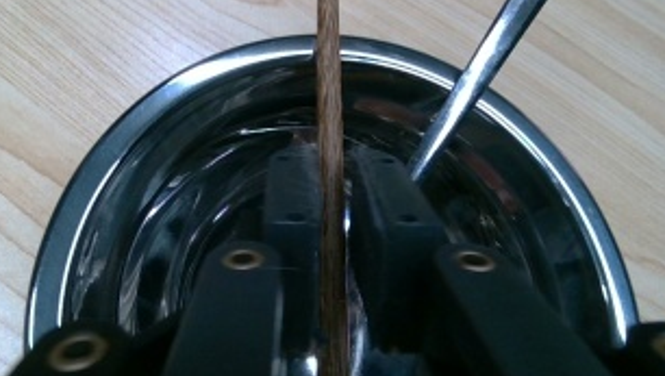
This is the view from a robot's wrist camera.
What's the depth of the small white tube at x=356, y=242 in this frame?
no small white tube visible
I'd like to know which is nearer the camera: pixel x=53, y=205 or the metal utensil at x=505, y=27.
the metal utensil at x=505, y=27
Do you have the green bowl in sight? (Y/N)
N
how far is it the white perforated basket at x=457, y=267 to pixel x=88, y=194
no white perforated basket in this image
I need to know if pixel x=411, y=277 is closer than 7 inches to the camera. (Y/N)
Y
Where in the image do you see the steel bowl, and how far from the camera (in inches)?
x=159, y=140, 4.6 inches
